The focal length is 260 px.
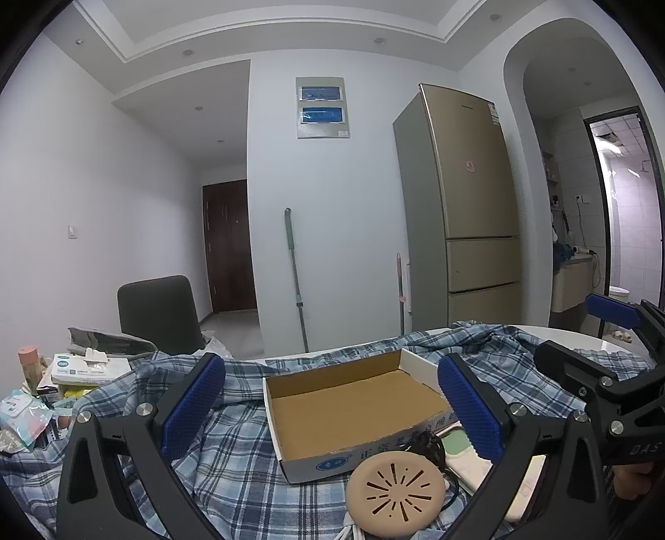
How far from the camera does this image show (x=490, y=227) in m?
1.081

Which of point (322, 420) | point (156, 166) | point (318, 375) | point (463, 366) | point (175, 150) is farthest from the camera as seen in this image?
point (175, 150)

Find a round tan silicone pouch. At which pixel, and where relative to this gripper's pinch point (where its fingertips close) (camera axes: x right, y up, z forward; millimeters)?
(395, 490), offset (50, -131, 15)

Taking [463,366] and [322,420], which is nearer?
[463,366]

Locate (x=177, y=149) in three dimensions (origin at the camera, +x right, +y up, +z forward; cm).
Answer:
(-205.3, 174.3, 260.7)

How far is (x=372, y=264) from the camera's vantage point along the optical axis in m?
1.537

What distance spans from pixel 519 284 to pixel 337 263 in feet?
3.565

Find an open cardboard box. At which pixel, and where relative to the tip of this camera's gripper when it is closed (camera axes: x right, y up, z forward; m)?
(353, 405), offset (0.031, -0.144, 0.203)

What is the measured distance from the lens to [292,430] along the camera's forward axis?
0.923 feet

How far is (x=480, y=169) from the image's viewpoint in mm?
1038

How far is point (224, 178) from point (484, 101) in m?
3.901

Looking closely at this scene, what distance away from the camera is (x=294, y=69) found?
4.292ft

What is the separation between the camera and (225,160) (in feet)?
11.456

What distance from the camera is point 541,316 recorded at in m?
1.303

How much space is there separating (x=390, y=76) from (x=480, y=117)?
32.68 inches

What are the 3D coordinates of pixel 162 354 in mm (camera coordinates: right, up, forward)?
(-341, -149, 417)

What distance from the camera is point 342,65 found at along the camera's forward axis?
1.348 metres

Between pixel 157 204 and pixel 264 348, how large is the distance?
2.126m

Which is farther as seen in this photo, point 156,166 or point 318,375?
point 156,166
